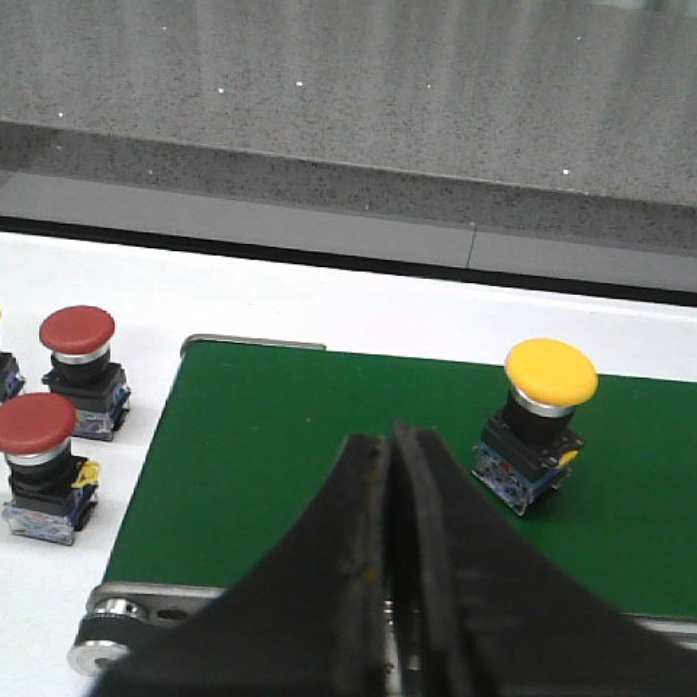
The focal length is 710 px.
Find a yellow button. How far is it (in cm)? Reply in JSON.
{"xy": [546, 369], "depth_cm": 30.2}
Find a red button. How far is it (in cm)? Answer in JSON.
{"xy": [29, 424], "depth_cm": 32.8}
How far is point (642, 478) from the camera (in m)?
0.35
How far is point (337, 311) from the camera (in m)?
0.55
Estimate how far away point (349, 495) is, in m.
0.09
